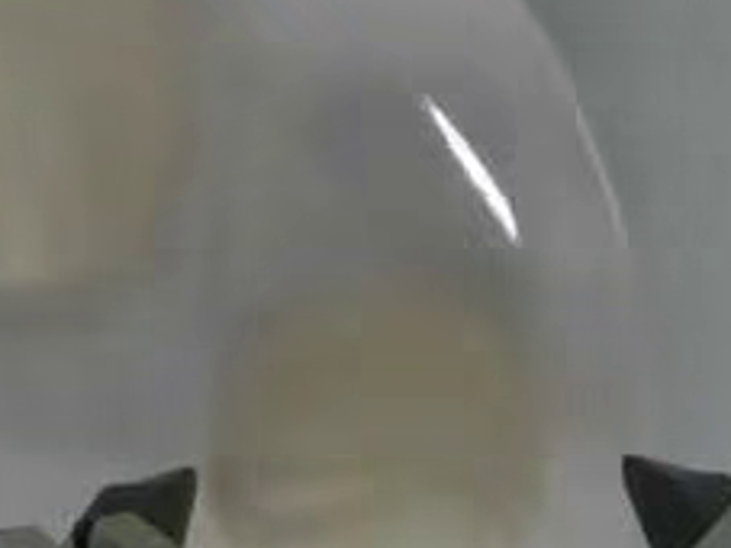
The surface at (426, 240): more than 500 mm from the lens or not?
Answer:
No
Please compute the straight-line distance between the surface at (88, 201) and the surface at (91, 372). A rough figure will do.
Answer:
37 mm
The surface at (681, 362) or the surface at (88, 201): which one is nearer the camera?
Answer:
The surface at (88, 201)
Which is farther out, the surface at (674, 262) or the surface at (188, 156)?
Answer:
The surface at (674, 262)
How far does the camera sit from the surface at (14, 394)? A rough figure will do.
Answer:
228 mm
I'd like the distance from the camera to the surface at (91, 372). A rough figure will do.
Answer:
234 mm
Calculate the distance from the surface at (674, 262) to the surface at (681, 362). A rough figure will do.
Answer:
28 mm
